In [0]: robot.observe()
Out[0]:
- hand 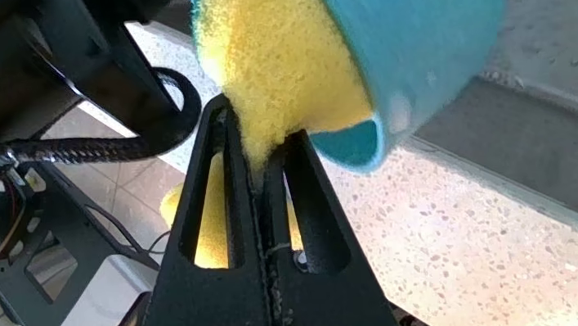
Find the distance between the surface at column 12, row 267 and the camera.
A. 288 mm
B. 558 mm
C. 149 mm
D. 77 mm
B. 558 mm
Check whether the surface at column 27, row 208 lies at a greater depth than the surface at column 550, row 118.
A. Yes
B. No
A. Yes
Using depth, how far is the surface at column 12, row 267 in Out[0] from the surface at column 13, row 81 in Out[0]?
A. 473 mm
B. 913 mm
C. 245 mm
A. 473 mm
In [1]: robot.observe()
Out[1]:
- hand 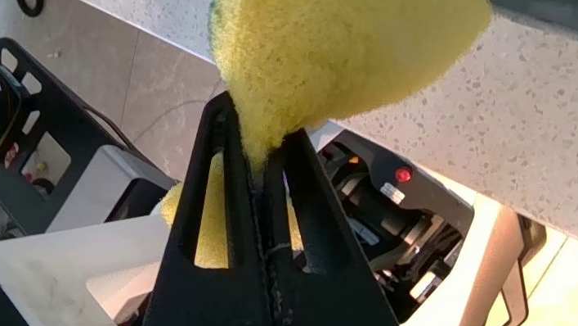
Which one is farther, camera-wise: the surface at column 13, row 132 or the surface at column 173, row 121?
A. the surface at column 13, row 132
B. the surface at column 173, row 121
B. the surface at column 173, row 121
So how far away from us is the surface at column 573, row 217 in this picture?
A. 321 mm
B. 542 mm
A. 321 mm
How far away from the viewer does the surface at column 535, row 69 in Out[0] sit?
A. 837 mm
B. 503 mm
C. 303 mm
B. 503 mm
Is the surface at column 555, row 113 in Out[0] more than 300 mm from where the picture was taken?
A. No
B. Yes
B. Yes
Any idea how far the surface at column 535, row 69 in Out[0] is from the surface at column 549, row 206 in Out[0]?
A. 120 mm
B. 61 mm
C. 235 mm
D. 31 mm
C. 235 mm
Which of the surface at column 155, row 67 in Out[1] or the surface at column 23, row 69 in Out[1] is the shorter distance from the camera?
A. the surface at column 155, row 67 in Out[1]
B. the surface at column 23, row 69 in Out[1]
B. the surface at column 23, row 69 in Out[1]
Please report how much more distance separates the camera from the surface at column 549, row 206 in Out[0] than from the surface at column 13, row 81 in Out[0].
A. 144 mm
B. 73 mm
A. 144 mm
